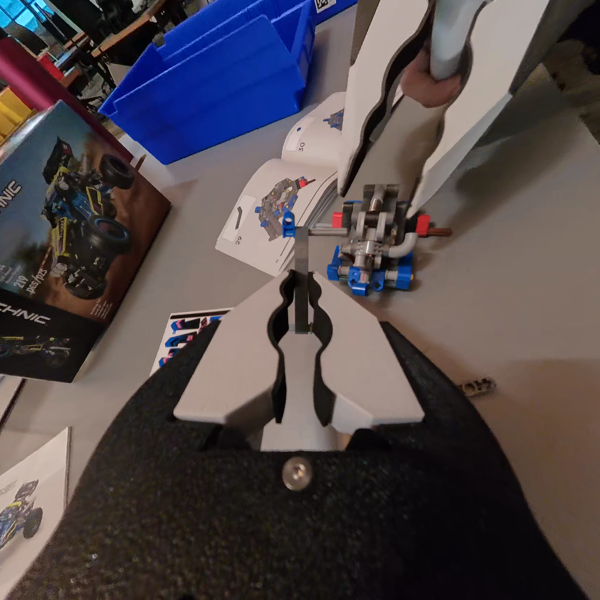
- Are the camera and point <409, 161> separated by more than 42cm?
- no
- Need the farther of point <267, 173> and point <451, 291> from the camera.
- point <267, 173>
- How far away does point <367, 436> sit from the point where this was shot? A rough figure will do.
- 6cm
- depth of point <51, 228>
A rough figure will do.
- 25cm
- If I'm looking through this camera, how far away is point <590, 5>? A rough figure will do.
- 18cm
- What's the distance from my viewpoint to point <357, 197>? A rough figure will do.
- 24cm
